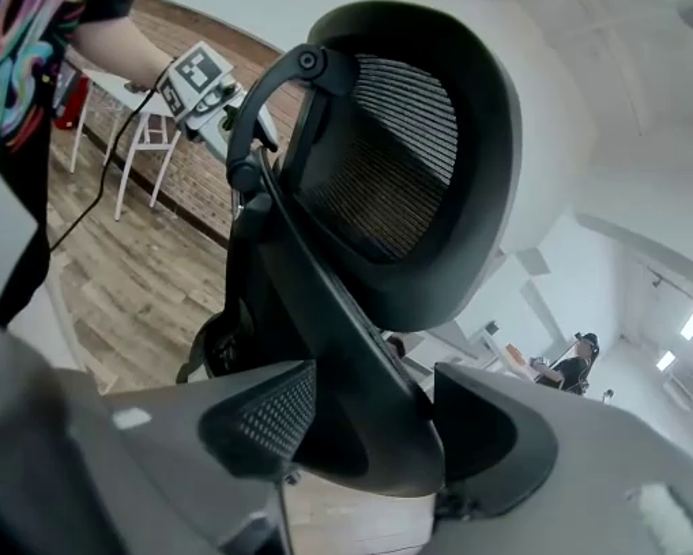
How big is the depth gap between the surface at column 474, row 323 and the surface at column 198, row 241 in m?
0.53 metres
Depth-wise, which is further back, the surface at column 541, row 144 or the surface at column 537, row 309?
The surface at column 537, row 309
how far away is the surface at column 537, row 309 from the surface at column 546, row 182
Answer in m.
1.51 metres
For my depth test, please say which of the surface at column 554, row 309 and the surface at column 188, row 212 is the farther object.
The surface at column 554, row 309
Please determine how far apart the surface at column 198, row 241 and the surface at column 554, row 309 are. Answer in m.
3.72 metres
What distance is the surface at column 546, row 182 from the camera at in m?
1.08 metres
